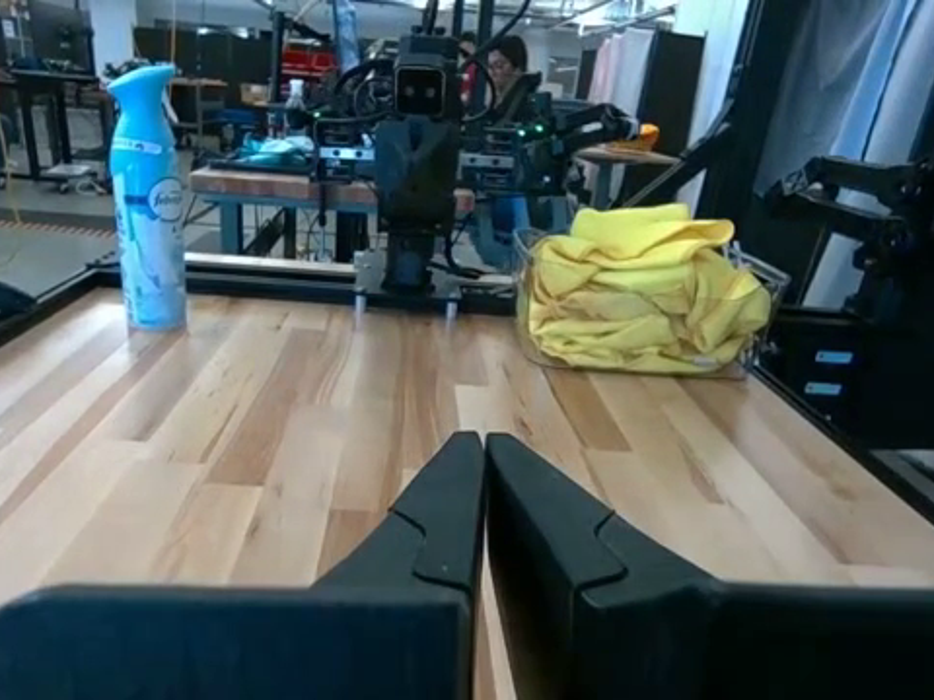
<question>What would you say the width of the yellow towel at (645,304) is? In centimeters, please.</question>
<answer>~22.3 centimetres</answer>
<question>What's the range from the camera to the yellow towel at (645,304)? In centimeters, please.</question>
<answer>~59.8 centimetres</answer>
